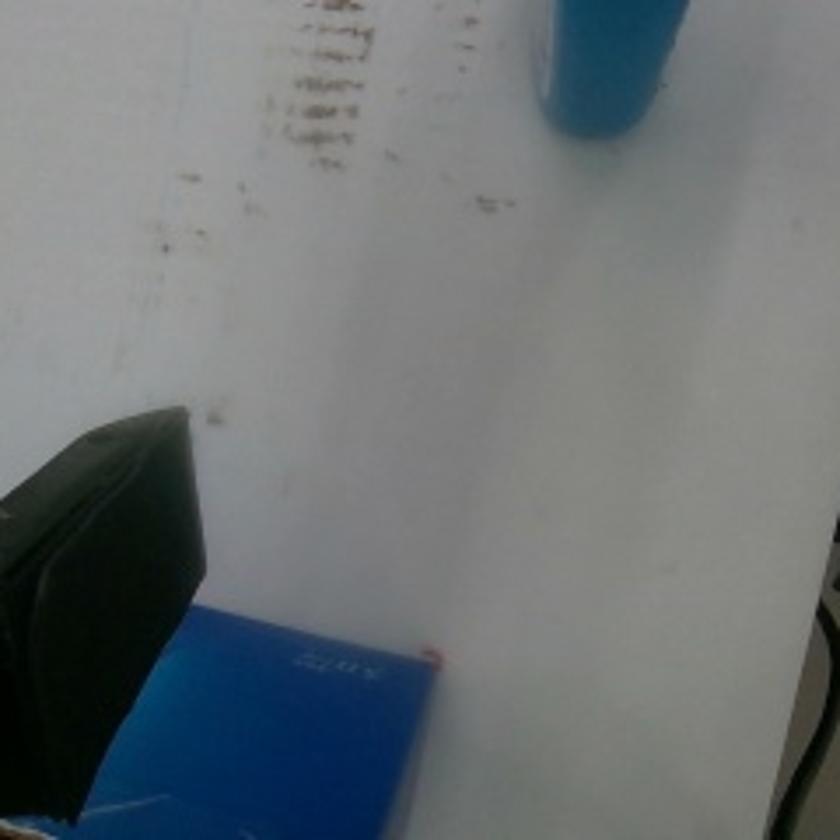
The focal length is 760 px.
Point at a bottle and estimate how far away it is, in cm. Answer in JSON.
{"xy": [603, 61], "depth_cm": 24.2}
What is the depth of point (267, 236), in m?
0.319
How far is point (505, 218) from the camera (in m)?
0.309
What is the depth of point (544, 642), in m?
0.310
